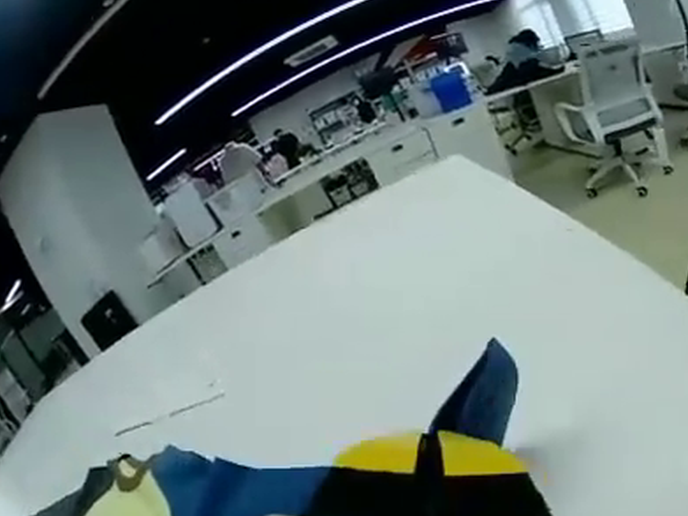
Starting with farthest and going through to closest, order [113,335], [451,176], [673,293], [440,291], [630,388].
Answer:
[113,335], [451,176], [440,291], [673,293], [630,388]

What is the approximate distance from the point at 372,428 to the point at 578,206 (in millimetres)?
2104

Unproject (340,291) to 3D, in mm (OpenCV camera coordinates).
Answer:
(-5, 45, 500)

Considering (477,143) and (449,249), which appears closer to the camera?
(449,249)

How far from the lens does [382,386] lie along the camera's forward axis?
0.28m

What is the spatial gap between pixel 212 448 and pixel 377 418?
0.19m

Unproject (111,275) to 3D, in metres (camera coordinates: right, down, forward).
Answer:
(-1.843, 0.133, 2.496)

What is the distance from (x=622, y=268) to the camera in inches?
9.28

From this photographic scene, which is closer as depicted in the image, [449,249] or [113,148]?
[449,249]

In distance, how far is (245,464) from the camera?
28.2 cm

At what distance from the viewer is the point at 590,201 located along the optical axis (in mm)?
1794

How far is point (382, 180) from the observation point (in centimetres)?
217.1

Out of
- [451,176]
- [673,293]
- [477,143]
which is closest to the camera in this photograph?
[673,293]

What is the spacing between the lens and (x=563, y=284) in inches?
10.44

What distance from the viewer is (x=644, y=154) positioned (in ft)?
5.87

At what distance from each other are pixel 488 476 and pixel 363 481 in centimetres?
3.0

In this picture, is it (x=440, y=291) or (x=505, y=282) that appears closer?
(x=505, y=282)

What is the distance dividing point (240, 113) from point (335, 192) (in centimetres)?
242.6

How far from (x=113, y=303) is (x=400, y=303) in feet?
9.09

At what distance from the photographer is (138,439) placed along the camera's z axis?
0.43m

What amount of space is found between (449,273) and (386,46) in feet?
19.45

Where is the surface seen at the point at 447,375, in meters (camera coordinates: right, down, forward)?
(0.074, 0.088, 0.255)

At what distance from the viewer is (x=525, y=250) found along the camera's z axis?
0.34 m
